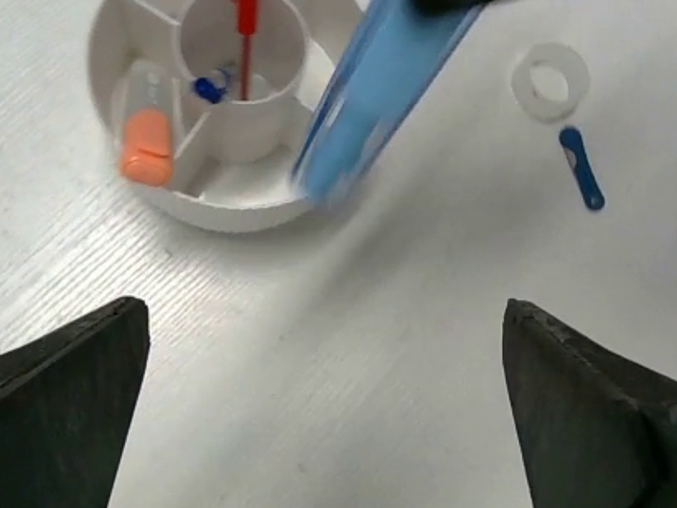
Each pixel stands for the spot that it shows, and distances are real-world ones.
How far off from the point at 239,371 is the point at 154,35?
196 mm

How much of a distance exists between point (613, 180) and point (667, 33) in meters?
0.136

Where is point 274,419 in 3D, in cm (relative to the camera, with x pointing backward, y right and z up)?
(-39.1, -3.8, -9.9)

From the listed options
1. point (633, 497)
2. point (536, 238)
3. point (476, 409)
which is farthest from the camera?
point (536, 238)

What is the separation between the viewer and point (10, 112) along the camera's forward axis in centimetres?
38.8

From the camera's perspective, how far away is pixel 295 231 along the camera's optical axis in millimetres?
412

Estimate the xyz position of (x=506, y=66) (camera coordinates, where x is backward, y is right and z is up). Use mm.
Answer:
(-462, 121, 135)

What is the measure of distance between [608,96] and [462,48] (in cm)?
11.8

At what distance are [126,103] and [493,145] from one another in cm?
24.8

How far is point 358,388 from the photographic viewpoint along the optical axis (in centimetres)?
40.4

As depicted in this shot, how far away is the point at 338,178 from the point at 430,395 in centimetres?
24.5

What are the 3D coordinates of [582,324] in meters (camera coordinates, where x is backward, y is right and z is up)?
(-0.441, 0.167, -0.048)

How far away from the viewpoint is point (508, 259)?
1.435 feet

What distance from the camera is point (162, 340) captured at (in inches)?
15.18

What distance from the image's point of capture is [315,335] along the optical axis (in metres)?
0.404

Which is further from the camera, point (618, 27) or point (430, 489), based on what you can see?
point (618, 27)

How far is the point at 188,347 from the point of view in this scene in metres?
0.388

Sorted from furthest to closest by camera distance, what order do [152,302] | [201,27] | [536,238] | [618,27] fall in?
[618,27], [536,238], [152,302], [201,27]

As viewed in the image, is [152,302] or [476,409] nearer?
[152,302]

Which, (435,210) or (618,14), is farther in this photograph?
(618,14)

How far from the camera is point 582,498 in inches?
3.90

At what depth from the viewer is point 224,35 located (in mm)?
316

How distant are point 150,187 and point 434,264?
20.3cm
